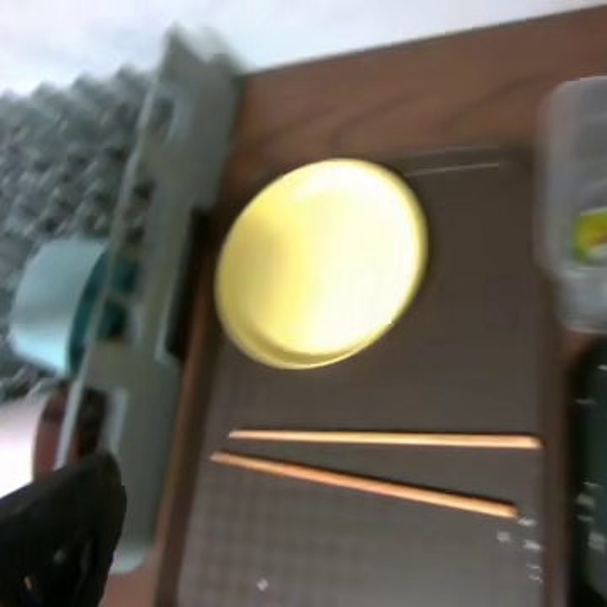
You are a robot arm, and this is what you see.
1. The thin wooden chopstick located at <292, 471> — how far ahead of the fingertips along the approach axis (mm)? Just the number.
256
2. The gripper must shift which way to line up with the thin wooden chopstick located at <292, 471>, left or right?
left
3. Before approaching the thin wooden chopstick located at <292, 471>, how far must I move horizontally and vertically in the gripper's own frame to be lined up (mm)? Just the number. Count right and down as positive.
(-74, 223)
